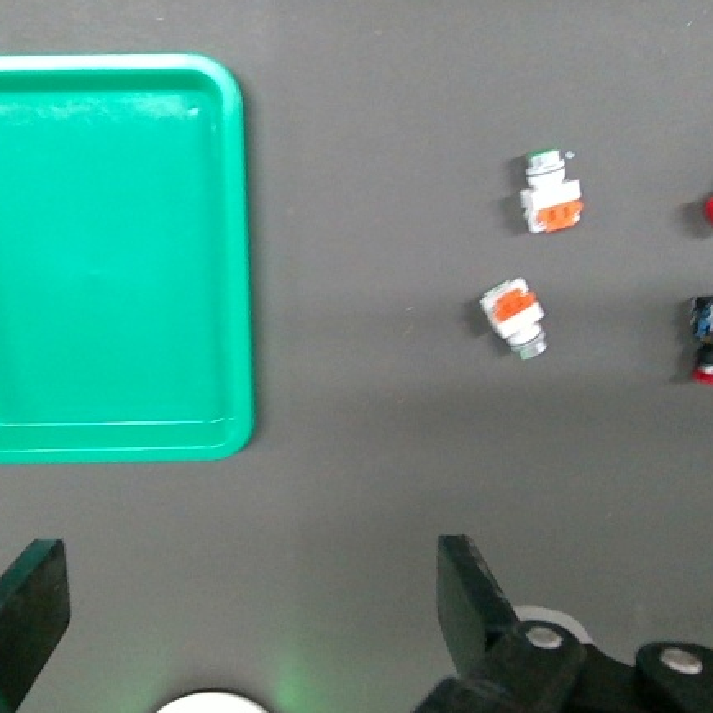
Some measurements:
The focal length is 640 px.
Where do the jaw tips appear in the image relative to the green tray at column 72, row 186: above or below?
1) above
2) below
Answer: 2
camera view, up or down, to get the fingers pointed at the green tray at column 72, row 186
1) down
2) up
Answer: 2
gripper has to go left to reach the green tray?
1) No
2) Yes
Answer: 2
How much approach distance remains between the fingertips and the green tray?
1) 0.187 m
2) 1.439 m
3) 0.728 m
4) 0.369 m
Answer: 4
